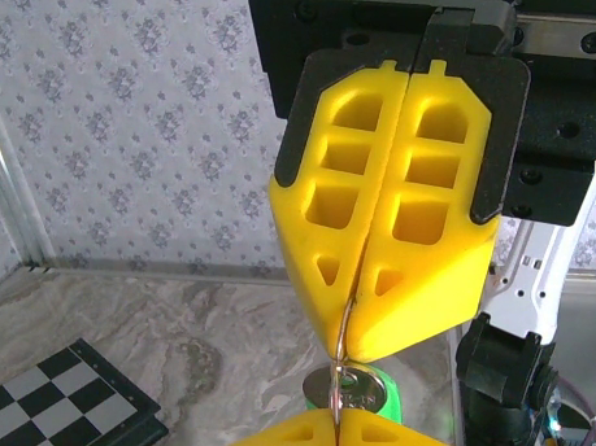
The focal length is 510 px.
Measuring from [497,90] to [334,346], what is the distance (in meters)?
0.067

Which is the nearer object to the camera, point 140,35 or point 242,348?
point 242,348

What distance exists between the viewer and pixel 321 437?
0.251ft

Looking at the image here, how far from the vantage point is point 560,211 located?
15.5cm

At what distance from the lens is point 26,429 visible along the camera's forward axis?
53.7cm

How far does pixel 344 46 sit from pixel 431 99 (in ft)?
0.108

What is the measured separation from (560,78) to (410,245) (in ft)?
0.246

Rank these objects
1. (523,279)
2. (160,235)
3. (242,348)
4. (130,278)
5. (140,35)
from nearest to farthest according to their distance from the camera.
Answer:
(523,279), (242,348), (140,35), (130,278), (160,235)

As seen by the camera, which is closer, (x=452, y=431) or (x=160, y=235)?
(x=452, y=431)

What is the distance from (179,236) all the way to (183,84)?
26.6cm

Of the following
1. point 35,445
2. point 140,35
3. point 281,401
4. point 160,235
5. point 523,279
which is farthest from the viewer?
point 160,235

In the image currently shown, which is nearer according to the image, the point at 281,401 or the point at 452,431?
the point at 452,431

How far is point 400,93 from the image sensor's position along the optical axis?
0.384 ft

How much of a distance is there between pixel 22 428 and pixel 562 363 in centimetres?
62.3

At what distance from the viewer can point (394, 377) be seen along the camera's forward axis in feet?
1.991

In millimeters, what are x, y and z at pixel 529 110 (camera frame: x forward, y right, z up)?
(141, 65, 32)

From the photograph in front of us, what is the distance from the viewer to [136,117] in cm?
80.1

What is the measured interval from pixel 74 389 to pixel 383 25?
1.901 feet

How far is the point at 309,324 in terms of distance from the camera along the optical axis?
27.86 inches

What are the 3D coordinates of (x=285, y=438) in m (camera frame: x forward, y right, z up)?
(0.077, -0.002, -0.033)

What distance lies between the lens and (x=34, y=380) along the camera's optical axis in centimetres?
60.1

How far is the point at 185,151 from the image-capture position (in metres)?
0.812

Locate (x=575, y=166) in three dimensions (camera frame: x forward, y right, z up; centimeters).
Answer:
(14.5, 8.2, 1.7)
